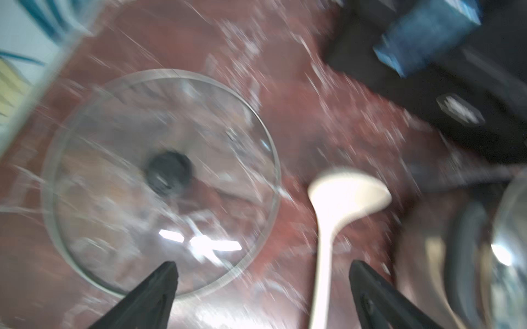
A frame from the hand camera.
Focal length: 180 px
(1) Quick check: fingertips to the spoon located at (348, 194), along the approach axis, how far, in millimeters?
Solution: Roughly 114 millimeters ahead of the tips.
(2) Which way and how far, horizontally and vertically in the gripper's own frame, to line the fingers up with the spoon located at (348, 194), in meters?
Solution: You'd move 0.100 meters right and 0.039 meters down.
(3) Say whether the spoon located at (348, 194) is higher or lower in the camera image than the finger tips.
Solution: The spoon located at (348, 194) is higher in the camera image.
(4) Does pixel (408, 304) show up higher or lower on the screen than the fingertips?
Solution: Pixel (408, 304) is lower in the photo.
